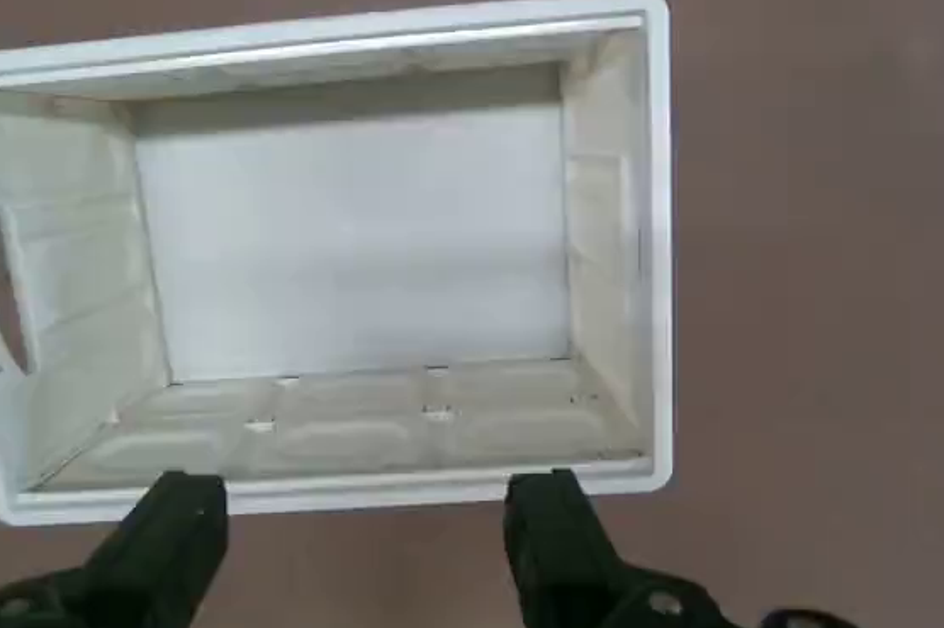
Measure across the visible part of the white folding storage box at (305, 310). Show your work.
True size ≈ 27.7 cm
Endpoints: (280, 25), (323, 508)
Size in the image = sqrt((323 - 280)^2 + (508 - 25)^2) = 485 px
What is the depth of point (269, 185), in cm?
55.3
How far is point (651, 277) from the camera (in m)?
0.376
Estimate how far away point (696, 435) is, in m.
0.611
